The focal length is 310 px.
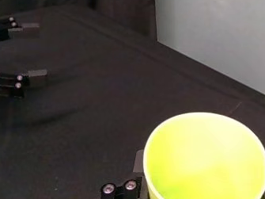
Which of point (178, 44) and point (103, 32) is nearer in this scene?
point (103, 32)

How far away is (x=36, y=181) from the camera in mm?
340

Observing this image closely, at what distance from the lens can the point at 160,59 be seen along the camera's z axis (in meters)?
0.55

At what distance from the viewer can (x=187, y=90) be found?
46.1 cm

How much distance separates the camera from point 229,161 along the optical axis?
0.18 metres

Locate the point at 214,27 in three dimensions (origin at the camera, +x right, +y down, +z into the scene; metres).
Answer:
(0.225, -0.198, 0.830)

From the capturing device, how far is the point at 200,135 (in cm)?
17.9

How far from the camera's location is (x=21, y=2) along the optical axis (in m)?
0.78

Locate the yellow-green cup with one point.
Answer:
(202, 168)

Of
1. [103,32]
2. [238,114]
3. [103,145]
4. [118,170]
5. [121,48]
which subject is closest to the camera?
[118,170]

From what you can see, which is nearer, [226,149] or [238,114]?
[226,149]

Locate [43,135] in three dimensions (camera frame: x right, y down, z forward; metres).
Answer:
(-0.107, 0.044, 0.402)

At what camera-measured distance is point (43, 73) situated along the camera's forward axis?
344 millimetres

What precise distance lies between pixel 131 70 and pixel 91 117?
0.14 meters

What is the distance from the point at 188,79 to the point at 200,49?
457 mm

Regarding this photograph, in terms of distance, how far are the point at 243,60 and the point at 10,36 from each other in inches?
23.02

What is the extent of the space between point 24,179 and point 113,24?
442 mm

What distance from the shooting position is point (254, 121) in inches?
15.29
